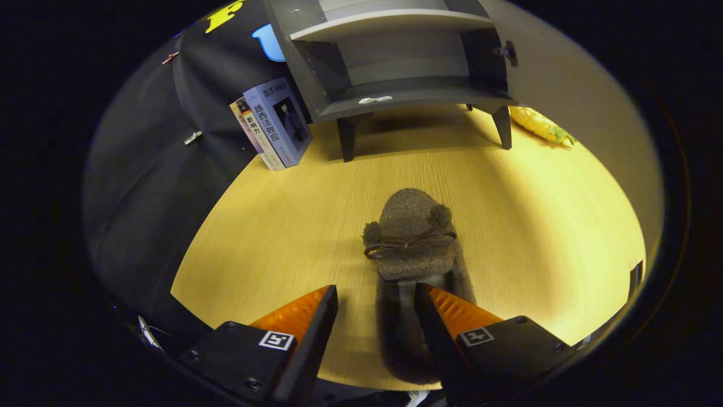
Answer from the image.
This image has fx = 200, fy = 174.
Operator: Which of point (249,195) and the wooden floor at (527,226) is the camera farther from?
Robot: Point (249,195).
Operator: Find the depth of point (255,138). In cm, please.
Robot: Roughly 39.1 cm.
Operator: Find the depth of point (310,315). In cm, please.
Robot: Roughly 10.2 cm.
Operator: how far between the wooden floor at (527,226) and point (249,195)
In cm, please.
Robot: Roughly 53.1 cm.
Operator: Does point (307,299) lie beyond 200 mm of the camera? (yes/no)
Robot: No.
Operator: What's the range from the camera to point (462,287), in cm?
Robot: Roughly 16.0 cm.
